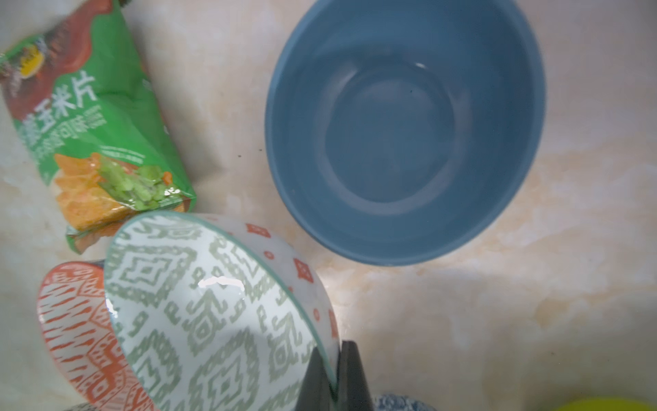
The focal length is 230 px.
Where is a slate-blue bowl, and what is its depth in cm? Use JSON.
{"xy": [407, 99], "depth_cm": 12.9}
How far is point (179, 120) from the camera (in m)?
0.173
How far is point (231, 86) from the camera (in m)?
0.157
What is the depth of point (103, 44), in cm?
14.1
